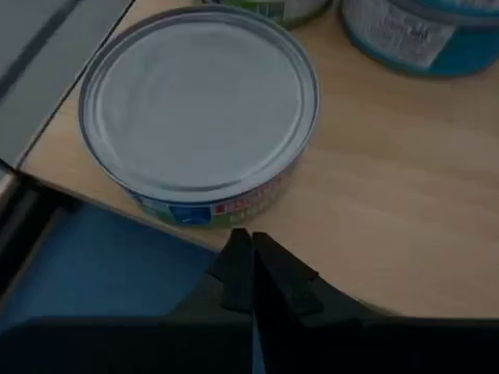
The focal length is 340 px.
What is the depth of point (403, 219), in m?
0.14
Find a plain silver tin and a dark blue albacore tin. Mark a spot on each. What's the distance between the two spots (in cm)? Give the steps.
Plain silver tin: pixel (200, 98), depth ≈ 12.3 cm
Dark blue albacore tin: pixel (430, 42), depth ≈ 14.2 cm
Offset in the image plane ≈ 10.1 cm
Depth offset = 14.2 − 12.3 = 1.9 cm
Total distance = √(offset in the image plane² + depth offset²) = √(10.1² + 1.9²) = 10.3 cm
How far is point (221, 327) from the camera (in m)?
0.04
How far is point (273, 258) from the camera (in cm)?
8.4
